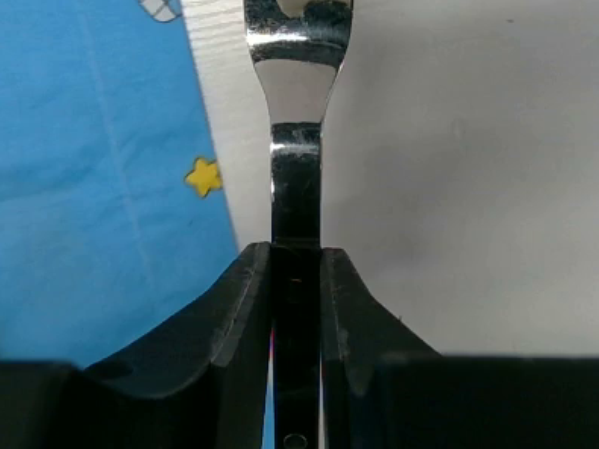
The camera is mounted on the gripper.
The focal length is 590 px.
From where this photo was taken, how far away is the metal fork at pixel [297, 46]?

around 5.2 in

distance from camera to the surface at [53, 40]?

around 7.0 in

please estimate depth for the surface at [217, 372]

around 2.9 in

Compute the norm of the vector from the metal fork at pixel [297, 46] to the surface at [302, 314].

around 2.4 in

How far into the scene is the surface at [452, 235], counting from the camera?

around 7.5 in

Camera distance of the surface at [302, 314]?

around 5.2 in

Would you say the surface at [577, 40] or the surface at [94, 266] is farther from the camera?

the surface at [94, 266]

